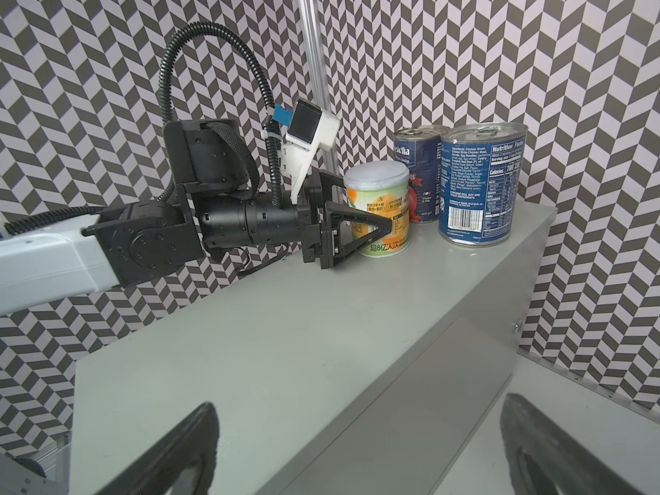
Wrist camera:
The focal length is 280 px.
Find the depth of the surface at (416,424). Somewhere near 0.266 m.
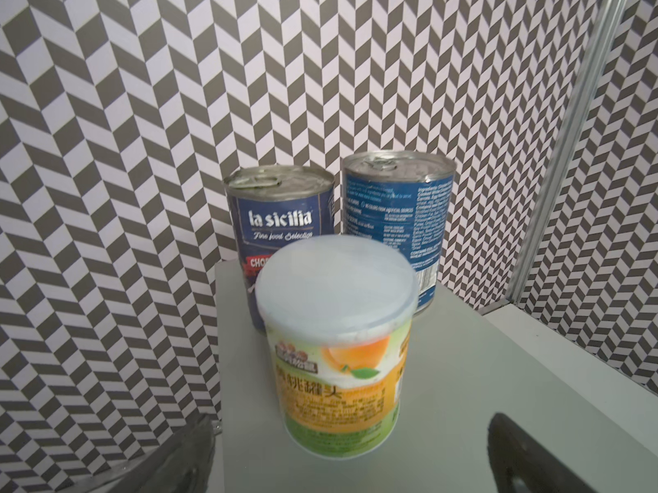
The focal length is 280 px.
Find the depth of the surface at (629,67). Somewhere near 0.544 m.
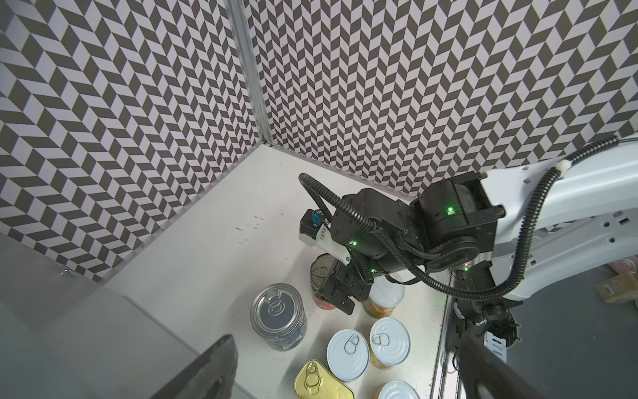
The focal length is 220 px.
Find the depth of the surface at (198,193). Somewhere near 0.674 m.
